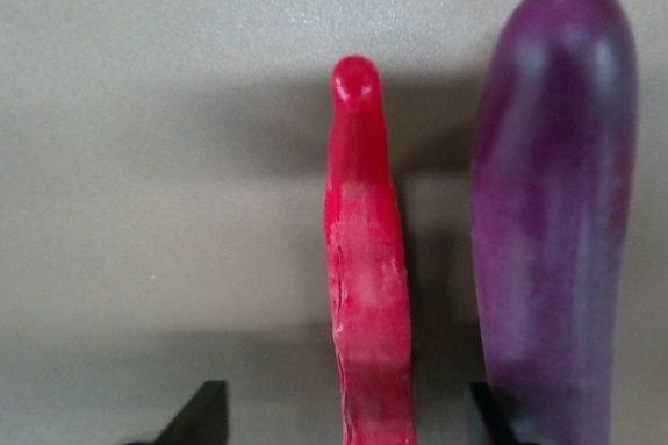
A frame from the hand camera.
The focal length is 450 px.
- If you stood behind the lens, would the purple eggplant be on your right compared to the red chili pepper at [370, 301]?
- Yes.
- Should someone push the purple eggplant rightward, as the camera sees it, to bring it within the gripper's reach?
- No.
